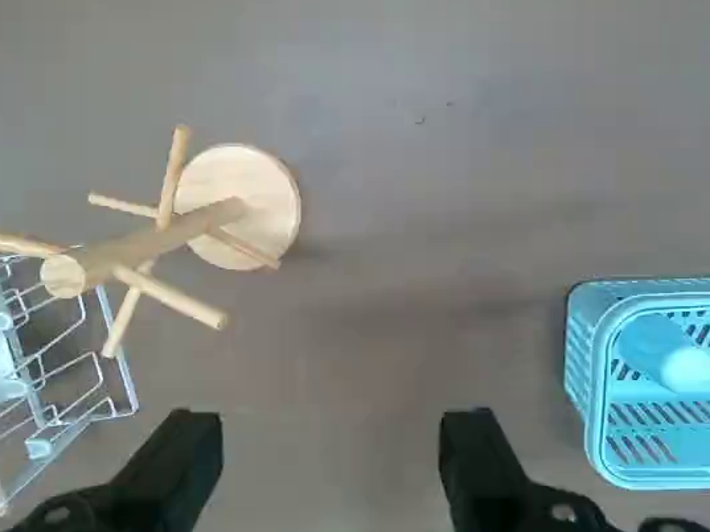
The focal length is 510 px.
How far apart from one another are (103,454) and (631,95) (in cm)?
80.2

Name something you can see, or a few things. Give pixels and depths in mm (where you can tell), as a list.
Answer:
- wire dish rack [78, 399]
- small pale-blue plastic cup [669, 354]: 547 mm
- light-blue slotted plastic basket [612, 453]: 540 mm

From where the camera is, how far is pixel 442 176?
591 mm

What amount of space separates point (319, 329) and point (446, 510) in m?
0.31

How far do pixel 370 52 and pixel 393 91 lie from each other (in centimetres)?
4.9

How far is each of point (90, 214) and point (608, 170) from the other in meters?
0.62

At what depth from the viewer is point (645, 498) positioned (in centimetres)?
67.9

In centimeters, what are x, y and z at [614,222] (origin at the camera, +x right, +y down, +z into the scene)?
(30.7, -5.2, 59.5)

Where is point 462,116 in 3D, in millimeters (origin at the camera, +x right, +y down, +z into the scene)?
(122, -170, 575)

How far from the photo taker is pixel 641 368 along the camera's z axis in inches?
23.24

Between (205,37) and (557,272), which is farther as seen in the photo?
(557,272)

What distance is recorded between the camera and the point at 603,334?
1.548ft

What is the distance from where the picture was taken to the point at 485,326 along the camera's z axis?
632mm

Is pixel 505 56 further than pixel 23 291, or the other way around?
pixel 23 291

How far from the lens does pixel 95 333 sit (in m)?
0.66

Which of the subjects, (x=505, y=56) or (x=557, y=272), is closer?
(x=505, y=56)

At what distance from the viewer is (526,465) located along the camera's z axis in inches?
26.53

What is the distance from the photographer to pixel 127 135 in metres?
0.60
